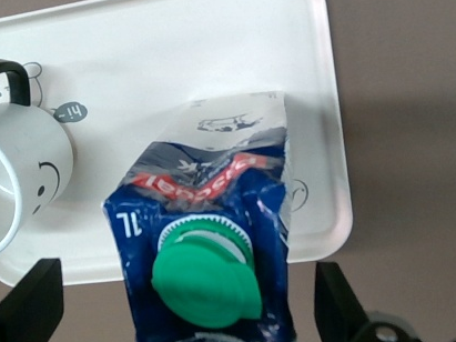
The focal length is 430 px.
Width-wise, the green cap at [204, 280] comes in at 32 millimetres.
